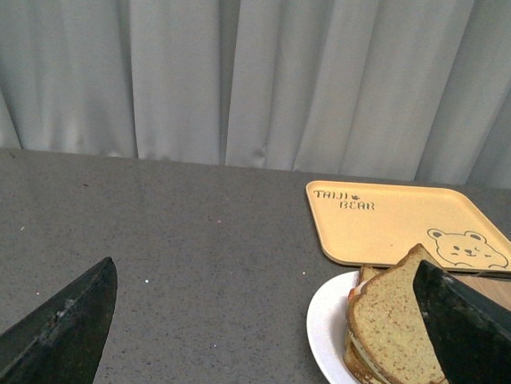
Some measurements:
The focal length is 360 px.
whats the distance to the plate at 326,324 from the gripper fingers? 32 cm
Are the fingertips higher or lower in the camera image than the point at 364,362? higher
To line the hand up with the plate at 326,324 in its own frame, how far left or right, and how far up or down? right: 10 cm, down: 24 cm
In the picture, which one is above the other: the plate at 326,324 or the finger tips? the finger tips
